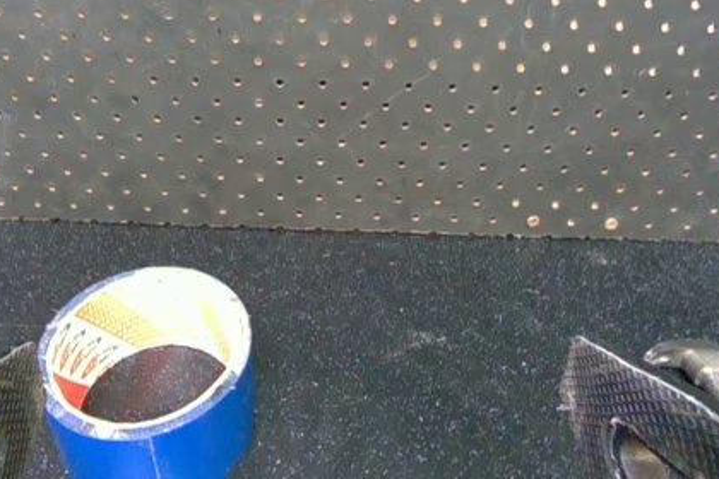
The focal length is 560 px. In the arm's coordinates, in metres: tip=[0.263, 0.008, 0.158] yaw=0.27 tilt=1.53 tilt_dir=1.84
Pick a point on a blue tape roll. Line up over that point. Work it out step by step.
Blue tape roll: pixel (182, 445)
Going straight down, the gripper lands: below the picture
Error right in the picture ≈ -0.045 m
Error up in the picture ≈ 0.057 m
Picture right, in the arm's axes = (cos(yaw), sin(yaw)) = (cos(0.27), sin(0.27)) = (0.964, 0.267)
Picture up, in the arm's axes = (-sin(yaw), cos(yaw)) = (-0.267, 0.964)
Move = error right × picture right + error up × picture up = -0.045 × (0.964, 0.267) + 0.057 × (-0.267, 0.964) = (-0.059, 0.043) m
New position = tip + move = (0.263, 0.008) + (-0.059, 0.043) = (0.204, 0.051) m
Distance to move = √((-0.059)² + 0.043²) = 0.073 m
Already lined up (within 0.02 m)? 0.073 ≥ 0.02, so no
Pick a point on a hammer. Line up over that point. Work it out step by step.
Hammer: pixel (711, 365)
Going straight down, the gripper lands: below the picture
Error right in the picture ≈ 0.196 m
Error up in the picture ≈ 0.119 m
Picture right, in the arm's axes = (cos(yaw), sin(yaw)) = (cos(0.27), sin(0.27)) = (0.964, 0.267)
Picture up, in the arm's axes = (-sin(yaw), cos(yaw)) = (-0.267, 0.964)
Move = error right × picture right + error up × picture up = 0.196 × (0.964, 0.267) + 0.119 × (-0.267, 0.964) = (0.157, 0.167) m
New position = tip + move = (0.263, 0.008) + (0.157, 0.167) = (0.420, 0.175) m
Distance to move = √(0.157² + 0.167²) = 0.229 m
Already lined up (within 0.02 m)? 0.229 ≥ 0.02, so no
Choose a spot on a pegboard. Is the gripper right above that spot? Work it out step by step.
Pegboard: pixel (521, 48)
Going straight down, the gripper lands: below the picture
Error right in the picture ≈ 0.119 m
Error up in the picture ≈ 0.243 m
Picture right, in the arm's axes = (cos(yaw), sin(yaw)) = (cos(0.27), sin(0.27)) = (0.964, 0.267)
Picture up, in the arm's axes = (-sin(yaw), cos(yaw)) = (-0.267, 0.964)
Move = error right × picture right + error up × picture up = 0.119 × (0.964, 0.267) + 0.243 × (-0.267, 0.964) = (0.050, 0.266) m
New position = tip + move = (0.263, 0.008) + (0.050, 0.266) = (0.313, 0.274) m
Distance to move = √(0.050² + 0.266²) = 0.271 m
Lined up (within 0.02 m)? 0.271 ≥ 0.02, so no
